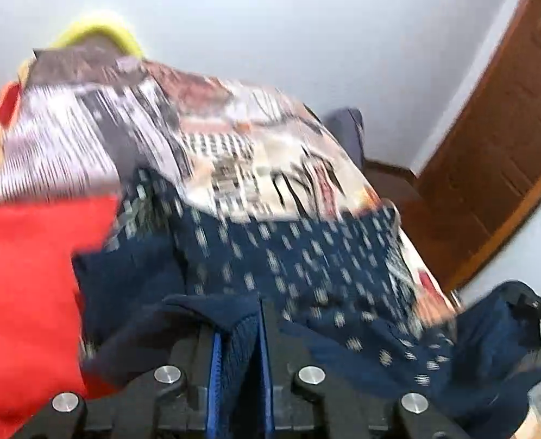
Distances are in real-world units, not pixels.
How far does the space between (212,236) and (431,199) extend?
2.188 meters

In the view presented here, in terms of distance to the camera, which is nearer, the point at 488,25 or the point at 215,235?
the point at 215,235

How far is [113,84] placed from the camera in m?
0.465

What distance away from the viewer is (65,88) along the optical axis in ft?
1.288

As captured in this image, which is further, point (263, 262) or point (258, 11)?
point (258, 11)

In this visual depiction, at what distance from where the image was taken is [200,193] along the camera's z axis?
1.600 feet

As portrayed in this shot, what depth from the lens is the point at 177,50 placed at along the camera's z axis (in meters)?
1.185

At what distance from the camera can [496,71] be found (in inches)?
64.27

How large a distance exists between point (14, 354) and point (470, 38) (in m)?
2.419

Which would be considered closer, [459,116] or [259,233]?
[259,233]

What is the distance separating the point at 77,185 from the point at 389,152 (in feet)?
6.848

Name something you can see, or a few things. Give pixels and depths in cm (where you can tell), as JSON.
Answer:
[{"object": "wooden door", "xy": [538, 93]}, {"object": "printed quilt", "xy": [185, 137], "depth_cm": 55.4}, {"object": "red cloth", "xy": [11, 300], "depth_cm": 22.4}]

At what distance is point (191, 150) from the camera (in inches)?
21.34

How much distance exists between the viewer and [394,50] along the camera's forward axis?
1.531 metres

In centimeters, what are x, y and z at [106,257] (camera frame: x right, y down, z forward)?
(-13.2, 3.1, 24.5)

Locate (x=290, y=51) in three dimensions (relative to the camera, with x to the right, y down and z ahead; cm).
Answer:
(10.2, -75.9, 136.7)

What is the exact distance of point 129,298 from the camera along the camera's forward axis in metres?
0.240

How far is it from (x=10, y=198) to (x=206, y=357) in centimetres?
35.9
